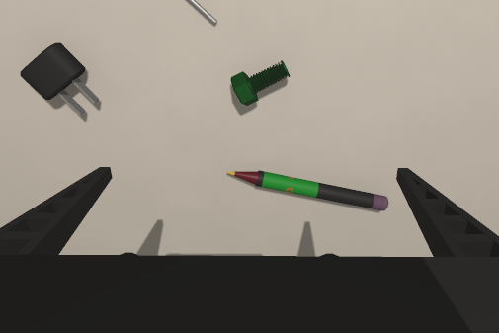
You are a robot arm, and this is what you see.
The plug at pixel (56, 75) lies ahead of the gripper tips, along the gripper axis, by 0.108 metres.
The left/right displacement of the plug at pixel (56, 75) relative to the tool tip is 0.125 metres left.
To reach the marker at pixel (313, 189), the hand has to go right.
Measured in the wrist cam image, the marker at pixel (313, 189)'s vertical distance from the end effector's aim line is 0.086 metres down.
The distance from the camera to the marker at pixel (313, 189) is 0.268 metres.
The bolt at pixel (257, 82) is located 0.117 metres from the end effector's fingertips.
To reach point (14, 168), the hand has to go left.
